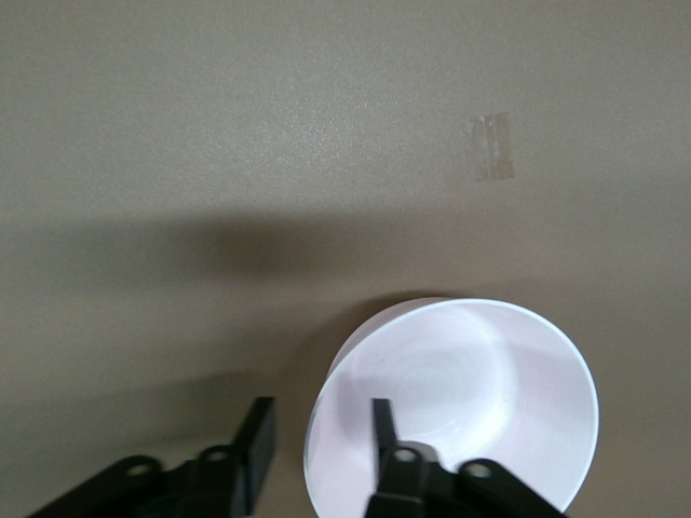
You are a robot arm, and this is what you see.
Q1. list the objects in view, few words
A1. White cup or bowl, black gripper fingers, piece of tape

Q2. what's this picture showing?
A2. A wrist-camera view of a black two-fingered gripper over a pale round container, with one finger overlapping its opening, on a plain beige-grey surface.

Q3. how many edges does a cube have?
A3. A cube has 12 edges.

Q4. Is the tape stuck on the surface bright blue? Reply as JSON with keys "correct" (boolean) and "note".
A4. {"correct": false, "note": "The tape is not bright blue; it is a see-through brownish strip."}

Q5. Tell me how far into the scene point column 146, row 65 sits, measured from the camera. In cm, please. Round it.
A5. 16 centimeters

